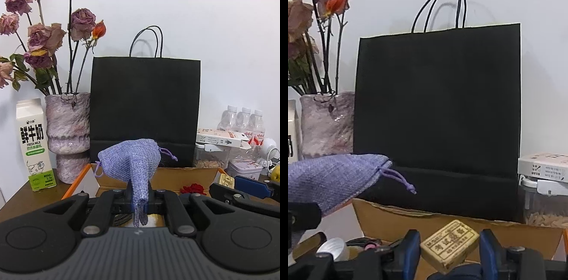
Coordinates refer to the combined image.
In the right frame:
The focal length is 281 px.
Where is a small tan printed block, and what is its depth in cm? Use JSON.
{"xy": [450, 246], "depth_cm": 14.4}
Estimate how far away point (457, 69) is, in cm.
35.3
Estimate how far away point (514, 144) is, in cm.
34.3
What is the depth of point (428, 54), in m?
0.363
